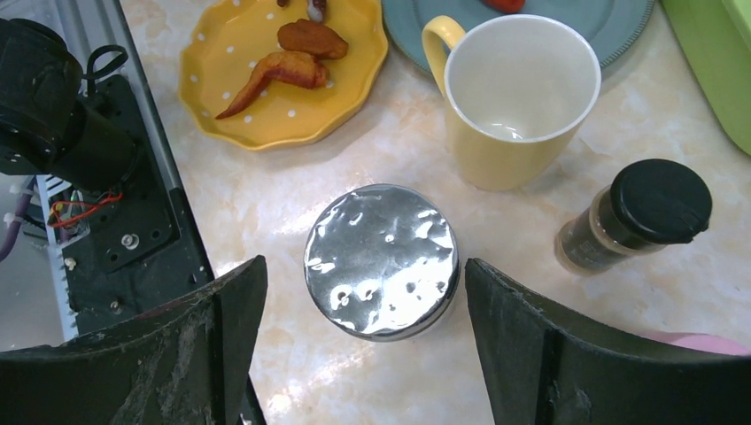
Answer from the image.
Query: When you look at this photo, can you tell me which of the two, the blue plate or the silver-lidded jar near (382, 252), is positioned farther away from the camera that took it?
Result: blue plate
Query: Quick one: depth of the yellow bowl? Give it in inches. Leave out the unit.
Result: 13.1
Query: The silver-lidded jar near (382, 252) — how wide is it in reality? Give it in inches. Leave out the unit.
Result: 2.2
